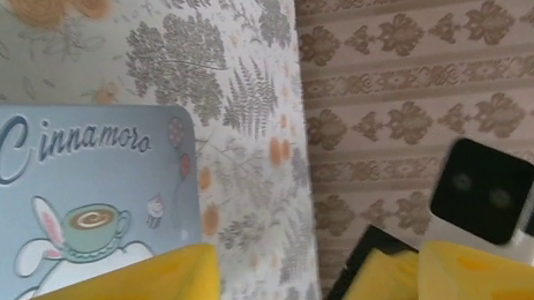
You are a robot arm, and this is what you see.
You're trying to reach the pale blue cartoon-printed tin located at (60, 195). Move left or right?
Left
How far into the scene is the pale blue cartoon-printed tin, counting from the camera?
17 centimetres
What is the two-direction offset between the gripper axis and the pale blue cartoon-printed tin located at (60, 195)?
Left: 10 centimetres, down: 3 centimetres
